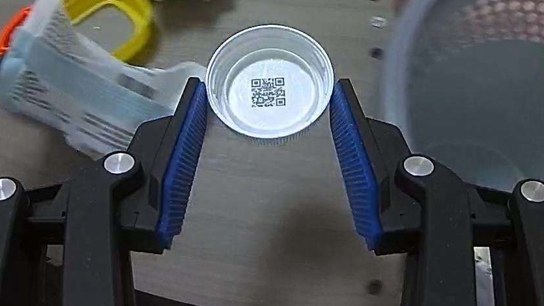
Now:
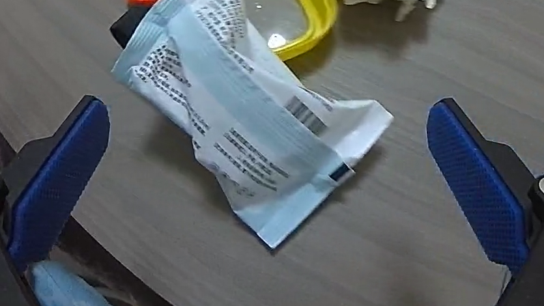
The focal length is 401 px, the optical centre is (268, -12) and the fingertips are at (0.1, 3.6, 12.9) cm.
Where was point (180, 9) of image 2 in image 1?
[28, 40]
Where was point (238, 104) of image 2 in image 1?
[82, 91]
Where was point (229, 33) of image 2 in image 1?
[63, 43]
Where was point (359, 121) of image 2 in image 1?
[181, 80]
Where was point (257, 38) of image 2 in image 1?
[89, 44]
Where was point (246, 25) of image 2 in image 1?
[76, 35]
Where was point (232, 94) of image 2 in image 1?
[76, 85]
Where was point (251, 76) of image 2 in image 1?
[85, 67]
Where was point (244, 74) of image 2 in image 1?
[80, 68]
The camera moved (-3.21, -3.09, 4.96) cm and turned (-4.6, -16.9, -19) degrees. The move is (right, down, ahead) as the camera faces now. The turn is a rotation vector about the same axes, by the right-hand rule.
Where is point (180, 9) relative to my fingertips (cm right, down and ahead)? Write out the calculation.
In image 1: (28, 40)
Lens distortion: too large to triangulate
Depth ≈ 16.4 cm
Right of the camera = (x - centre x) * depth / focal length = (180 - 268) * 16.4 / 401 = -3.6 cm
Down from the camera = (y - centre y) * depth / focal length = (9 - (-12)) * 16.4 / 401 = 0.9 cm
From the fingertips = (right, down, depth) - fingertips = (-3.6, 0.9, 16.4) - (0.1, 3.6, 12.9) = (-3.7, -2.7, 3.5) cm
Between the fingers? no
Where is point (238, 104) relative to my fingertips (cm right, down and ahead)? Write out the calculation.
In image 1: (82, 91)
Lens distortion: large, but it has little effect on this depth
With the camera's turn undone = (82, 91) rotated by (4.6, 16.9, 19) degrees = (196, 9)
Disparity in y = 9 - 104 = -95 px
Pixels from centre = 9 - (-12) = 21 px
Depth = (focal length * move down - pixels from centre * move ahead) / disparity = (401 * (-3.09) - 21 * 4.96) / (-95) = (-1239.09 - 104.16) / (-95) = -1343.25 / (-95) = 14.1 cm
Right of the camera = (x - centre x) * depth / focal length = (238 - 268) * 14.1 / 401 = -1.1 cm
Down from the camera = (y - centre y) * depth / focal length = (104 - (-12)) * 14.1 / 401 = 4.1 cm
From the fingertips = (right, down, depth) - fingertips = (-1.1, 4.1, 14.1) - (0.1, 3.6, 12.9) = (-1.2, 0.5, 1.2) cm
Between the fingers? maybe
